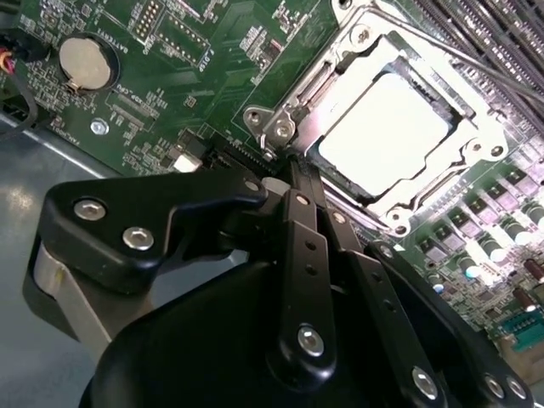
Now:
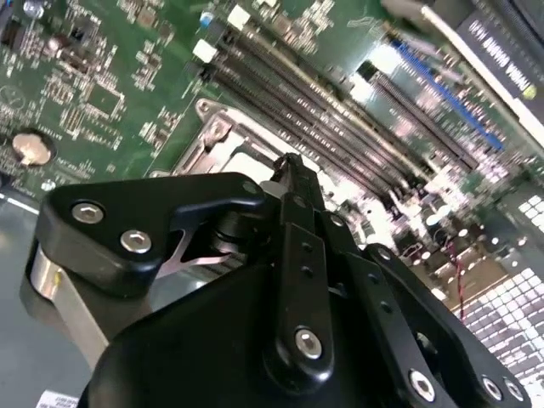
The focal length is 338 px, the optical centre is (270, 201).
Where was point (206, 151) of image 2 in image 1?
[337, 73]
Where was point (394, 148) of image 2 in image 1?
out of view
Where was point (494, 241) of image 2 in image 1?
out of view
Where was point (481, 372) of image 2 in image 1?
on the gripper
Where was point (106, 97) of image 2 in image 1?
out of view
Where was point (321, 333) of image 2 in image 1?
on the gripper
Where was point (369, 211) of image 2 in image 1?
[541, 182]
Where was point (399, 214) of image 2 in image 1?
out of view
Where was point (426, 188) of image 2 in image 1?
out of view
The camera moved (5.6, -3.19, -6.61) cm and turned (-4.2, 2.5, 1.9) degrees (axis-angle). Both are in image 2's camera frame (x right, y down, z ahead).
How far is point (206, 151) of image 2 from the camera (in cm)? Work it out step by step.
Match in image 1: (337, 73)
Lens distortion: small
With the camera's turn undone = (337, 73) rotated by (4.2, -2.5, -1.9) degrees = (319, 43)
Parallax in x = 319 - 206 = 113 px
Pixels from centre = 319 - 270 = 49 px
Depth = (focal length * move right - pixels from centre * move ahead) / parallax = (338 * 5.6 - 49 * (-6.61)) / 113 = (1892.8 - (-323.89)) / 113 = 2216.69 / 113 = 19.6 cm
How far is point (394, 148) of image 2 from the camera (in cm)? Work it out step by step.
Match in image 1: out of view, so can't triangulate
Depth by eye ~ 20.0 cm
